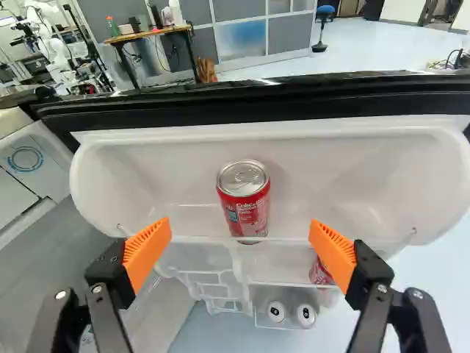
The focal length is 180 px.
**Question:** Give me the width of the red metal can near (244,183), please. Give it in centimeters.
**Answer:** 4.9 cm or so.

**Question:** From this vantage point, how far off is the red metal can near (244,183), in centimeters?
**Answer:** Estimated at 17.3 cm.

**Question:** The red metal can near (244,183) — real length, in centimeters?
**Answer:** Around 9.0 cm, longest side.

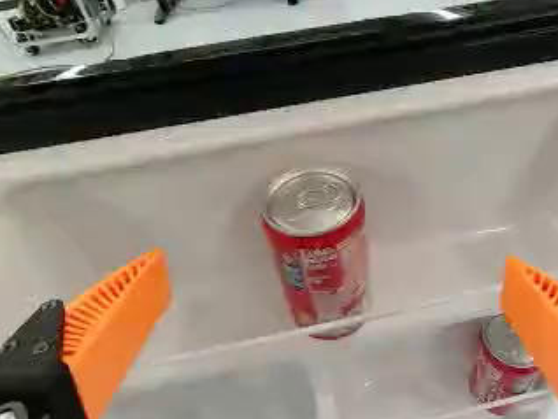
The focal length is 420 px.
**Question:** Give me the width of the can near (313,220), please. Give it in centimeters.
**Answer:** 4.9 cm or so.

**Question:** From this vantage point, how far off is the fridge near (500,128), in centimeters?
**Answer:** Estimated at 24.9 cm.

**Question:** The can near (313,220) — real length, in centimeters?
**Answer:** Around 9.4 cm, longest side.

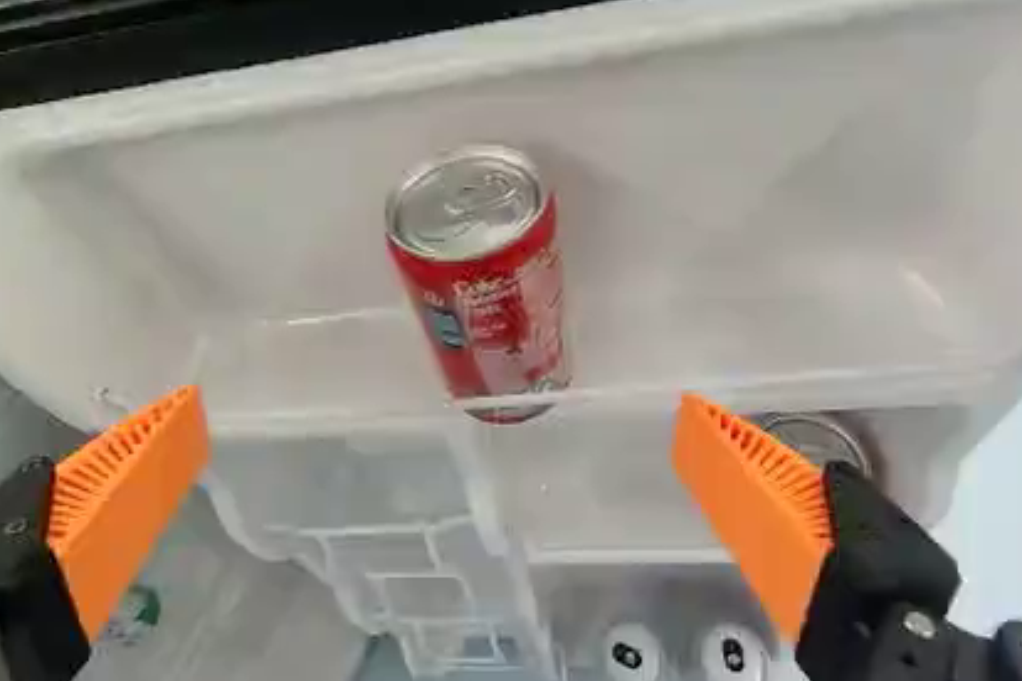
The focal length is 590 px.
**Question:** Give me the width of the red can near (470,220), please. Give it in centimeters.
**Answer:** 5.0 cm or so.

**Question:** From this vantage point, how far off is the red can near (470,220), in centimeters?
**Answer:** Estimated at 18.5 cm.

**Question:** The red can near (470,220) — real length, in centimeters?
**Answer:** Around 9.0 cm, longest side.

